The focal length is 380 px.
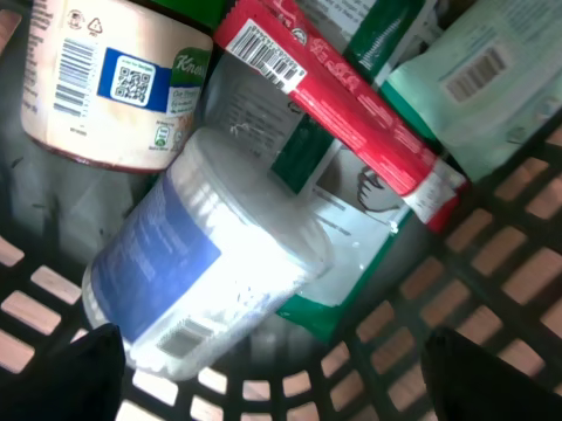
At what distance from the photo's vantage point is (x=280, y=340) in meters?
0.249

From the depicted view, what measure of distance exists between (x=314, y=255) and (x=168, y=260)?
0.182ft

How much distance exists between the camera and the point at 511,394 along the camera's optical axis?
64 mm

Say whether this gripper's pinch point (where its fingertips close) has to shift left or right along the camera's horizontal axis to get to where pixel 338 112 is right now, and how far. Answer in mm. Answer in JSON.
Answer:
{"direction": "right", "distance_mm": 30}

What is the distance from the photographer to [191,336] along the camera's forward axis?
0.484 ft

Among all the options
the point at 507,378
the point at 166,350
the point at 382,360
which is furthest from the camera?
the point at 382,360

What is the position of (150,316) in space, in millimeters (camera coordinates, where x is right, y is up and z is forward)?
(-50, -41, 144)

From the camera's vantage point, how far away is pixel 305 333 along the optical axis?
0.801 feet

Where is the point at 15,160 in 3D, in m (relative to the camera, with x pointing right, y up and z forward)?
(-0.142, 0.027, 0.198)

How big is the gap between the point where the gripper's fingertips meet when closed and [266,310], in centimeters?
5.8

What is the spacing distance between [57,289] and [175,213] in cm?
10.9

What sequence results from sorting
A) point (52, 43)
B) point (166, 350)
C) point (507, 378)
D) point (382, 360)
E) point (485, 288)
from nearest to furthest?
point (507, 378) < point (52, 43) < point (166, 350) < point (485, 288) < point (382, 360)

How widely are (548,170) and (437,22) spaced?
0.091 m

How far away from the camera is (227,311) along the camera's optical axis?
0.144 m

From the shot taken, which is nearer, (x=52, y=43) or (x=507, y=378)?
(x=507, y=378)

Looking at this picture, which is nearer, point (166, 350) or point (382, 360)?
point (166, 350)

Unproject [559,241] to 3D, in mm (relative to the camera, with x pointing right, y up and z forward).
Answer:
(120, -13, 167)

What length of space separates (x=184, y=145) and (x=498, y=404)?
140 mm

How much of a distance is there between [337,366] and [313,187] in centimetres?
10.7

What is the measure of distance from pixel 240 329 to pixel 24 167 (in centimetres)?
15.0

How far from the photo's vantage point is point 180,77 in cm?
14.4

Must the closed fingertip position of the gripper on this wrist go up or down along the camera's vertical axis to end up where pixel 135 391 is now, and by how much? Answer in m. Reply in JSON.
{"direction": "down", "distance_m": 0.057}

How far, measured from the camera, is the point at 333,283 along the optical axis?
0.746ft

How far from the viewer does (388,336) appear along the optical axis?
20.8cm

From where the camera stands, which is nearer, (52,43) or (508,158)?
(52,43)

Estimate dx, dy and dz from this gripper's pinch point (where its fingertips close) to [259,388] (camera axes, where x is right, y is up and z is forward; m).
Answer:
(-0.010, -0.076, 0.139)

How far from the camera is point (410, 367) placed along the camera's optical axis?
0.187m
